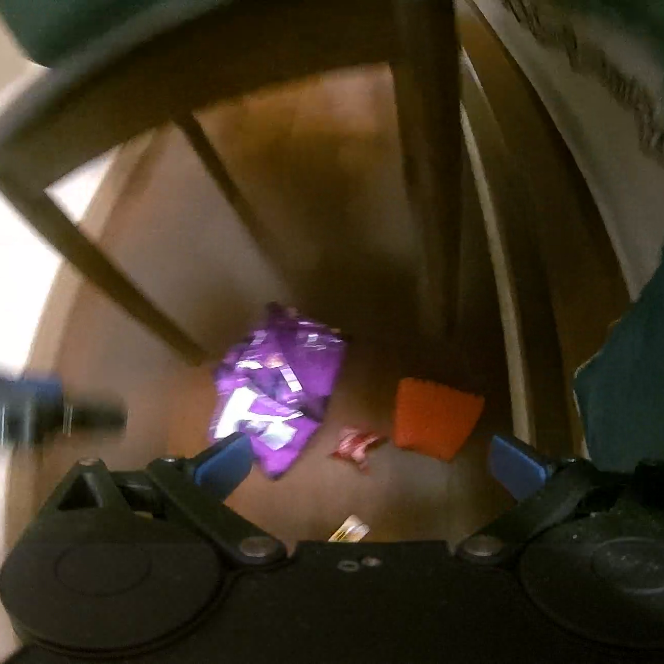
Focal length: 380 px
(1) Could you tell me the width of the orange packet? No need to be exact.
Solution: about 99 millimeters
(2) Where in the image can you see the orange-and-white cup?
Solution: I can't see the orange-and-white cup here.
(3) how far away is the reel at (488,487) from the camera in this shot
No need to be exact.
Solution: I can't tell, because I don't see any reel.
